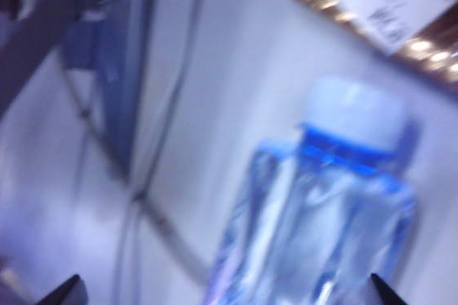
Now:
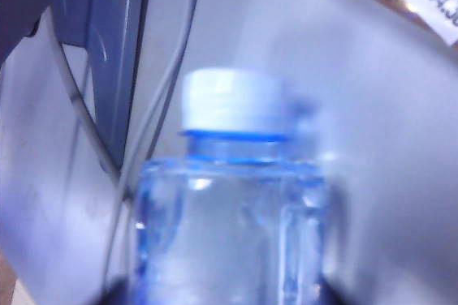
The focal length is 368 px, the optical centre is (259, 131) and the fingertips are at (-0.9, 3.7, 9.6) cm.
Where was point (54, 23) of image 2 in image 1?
[62, 51]
